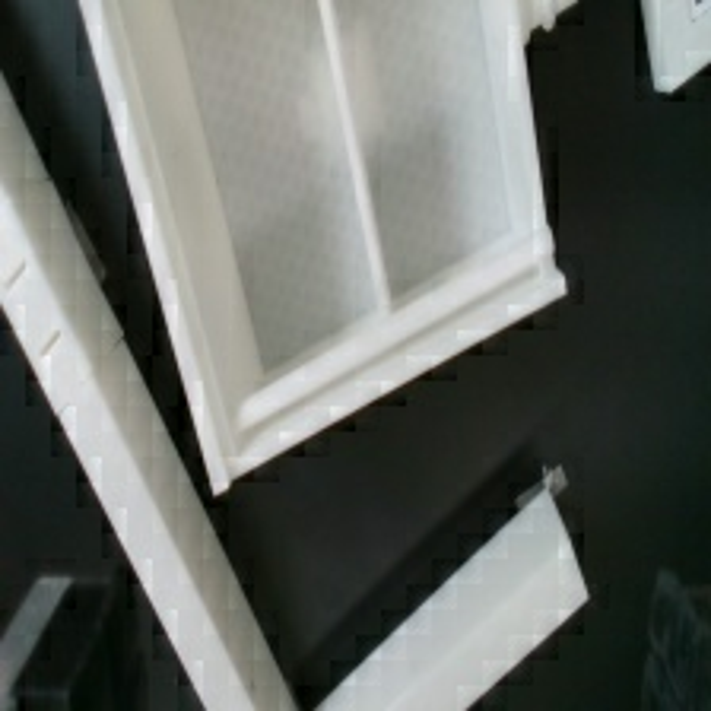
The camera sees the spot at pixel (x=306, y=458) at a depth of 25 centimeters.
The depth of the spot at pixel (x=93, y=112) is 22 centimeters.
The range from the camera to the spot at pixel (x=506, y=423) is 25 centimeters.
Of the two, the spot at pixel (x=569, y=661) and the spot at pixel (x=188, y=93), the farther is the spot at pixel (x=569, y=661).
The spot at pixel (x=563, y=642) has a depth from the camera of 27 centimeters.
